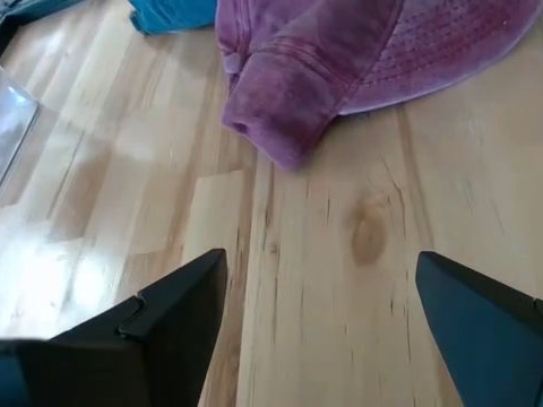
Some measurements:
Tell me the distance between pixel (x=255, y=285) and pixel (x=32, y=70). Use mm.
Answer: 448 millimetres
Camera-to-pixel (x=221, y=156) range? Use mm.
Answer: 254 millimetres
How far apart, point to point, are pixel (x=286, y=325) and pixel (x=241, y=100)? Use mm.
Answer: 121 millimetres
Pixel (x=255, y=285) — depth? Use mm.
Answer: 193 millimetres
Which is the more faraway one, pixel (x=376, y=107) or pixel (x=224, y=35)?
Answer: pixel (x=224, y=35)
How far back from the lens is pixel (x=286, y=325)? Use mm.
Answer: 175 millimetres
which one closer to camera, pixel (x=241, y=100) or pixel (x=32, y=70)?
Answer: pixel (x=241, y=100)
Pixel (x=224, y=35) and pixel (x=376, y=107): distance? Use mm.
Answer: 133 millimetres
